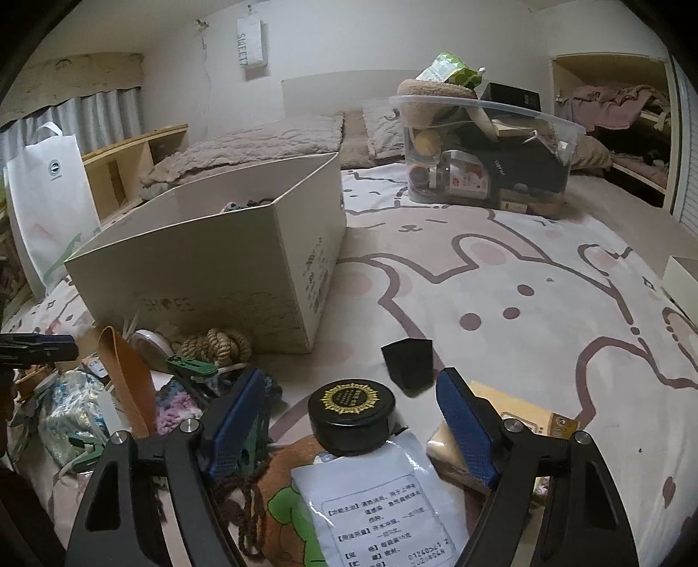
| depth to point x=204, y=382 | 0.14 m |
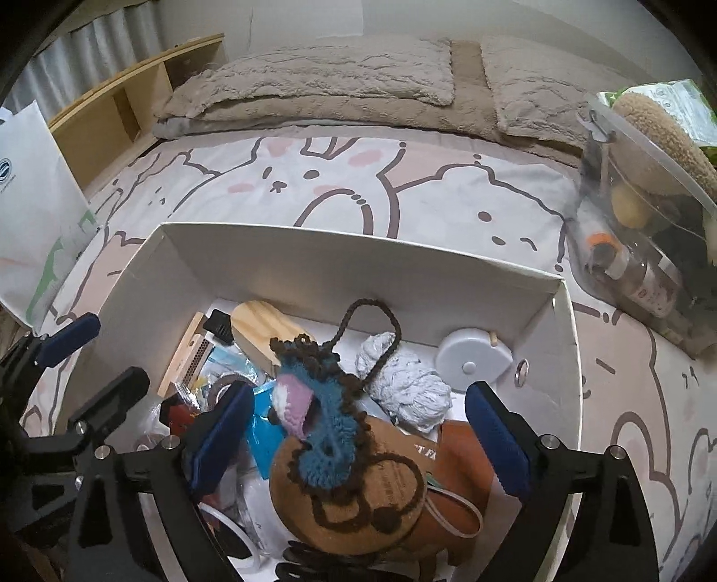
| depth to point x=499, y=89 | 0.43 m |
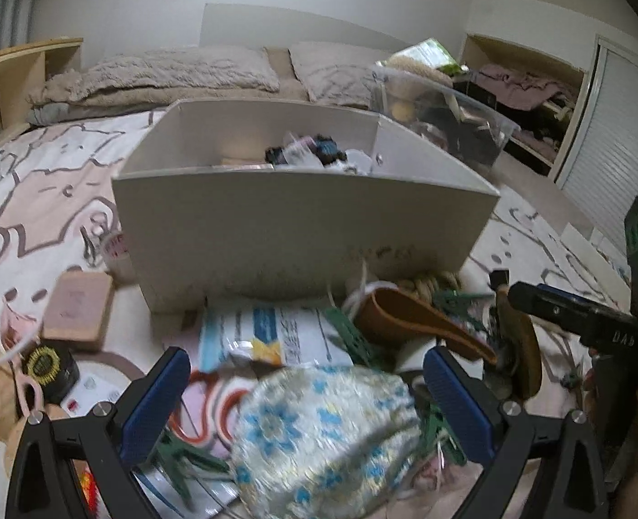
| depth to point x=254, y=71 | 0.72 m |
